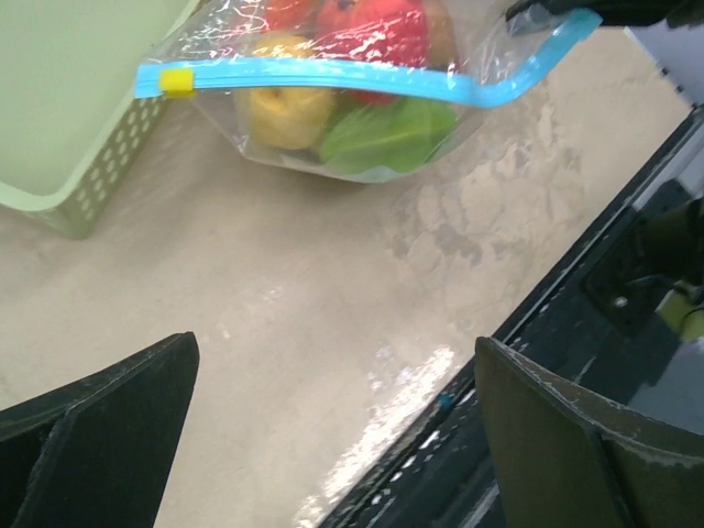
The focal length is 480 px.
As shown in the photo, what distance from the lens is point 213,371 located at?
323 millimetres

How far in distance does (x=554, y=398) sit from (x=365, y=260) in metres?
0.29

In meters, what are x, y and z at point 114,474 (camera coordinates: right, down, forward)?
(-0.049, 0.043, 0.097)

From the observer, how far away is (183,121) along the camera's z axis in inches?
14.47

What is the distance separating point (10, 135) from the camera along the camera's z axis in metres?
0.32

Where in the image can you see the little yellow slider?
[176,81]

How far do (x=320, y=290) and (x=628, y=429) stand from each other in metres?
0.29

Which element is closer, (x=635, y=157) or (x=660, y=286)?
(x=660, y=286)

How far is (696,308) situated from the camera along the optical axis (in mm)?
465

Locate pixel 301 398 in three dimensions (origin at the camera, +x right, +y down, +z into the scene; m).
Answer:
(-0.035, 0.095, 0.335)

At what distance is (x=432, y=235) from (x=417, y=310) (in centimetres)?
6.8

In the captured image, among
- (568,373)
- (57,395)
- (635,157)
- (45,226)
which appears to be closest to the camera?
(57,395)

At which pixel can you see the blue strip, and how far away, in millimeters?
[348, 80], 212 millimeters

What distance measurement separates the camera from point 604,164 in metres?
0.50

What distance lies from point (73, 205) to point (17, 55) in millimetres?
159

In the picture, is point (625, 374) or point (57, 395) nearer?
point (57, 395)

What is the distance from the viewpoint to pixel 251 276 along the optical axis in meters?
0.35

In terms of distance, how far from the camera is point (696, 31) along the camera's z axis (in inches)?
22.92

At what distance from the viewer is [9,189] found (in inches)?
9.42
